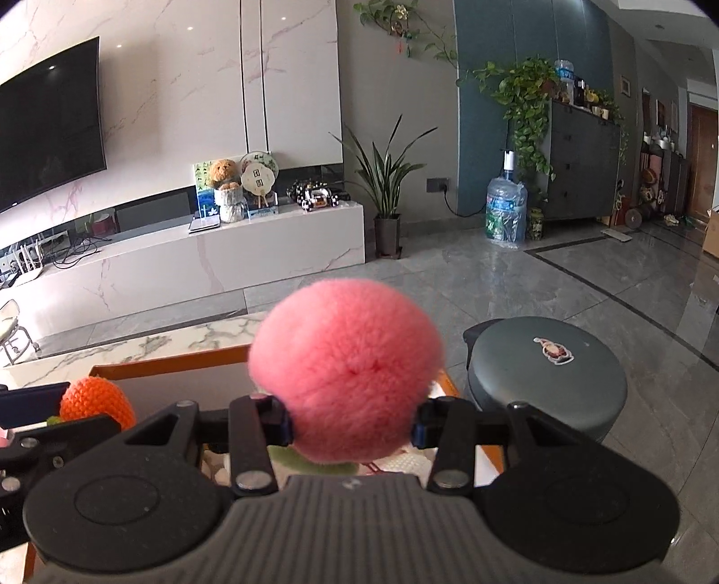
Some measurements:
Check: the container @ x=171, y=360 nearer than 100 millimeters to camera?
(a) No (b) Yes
(a) No
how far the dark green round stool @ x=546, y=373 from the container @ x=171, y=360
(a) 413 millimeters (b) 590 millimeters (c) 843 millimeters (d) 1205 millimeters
(a) 413 millimeters
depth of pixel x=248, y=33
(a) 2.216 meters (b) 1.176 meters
(b) 1.176 meters
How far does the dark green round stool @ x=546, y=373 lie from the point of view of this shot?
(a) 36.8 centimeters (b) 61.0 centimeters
(a) 36.8 centimeters
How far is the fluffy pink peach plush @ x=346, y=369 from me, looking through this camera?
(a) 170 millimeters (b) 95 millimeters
(b) 95 millimeters
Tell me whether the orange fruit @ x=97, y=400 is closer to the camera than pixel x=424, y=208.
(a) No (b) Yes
(b) Yes
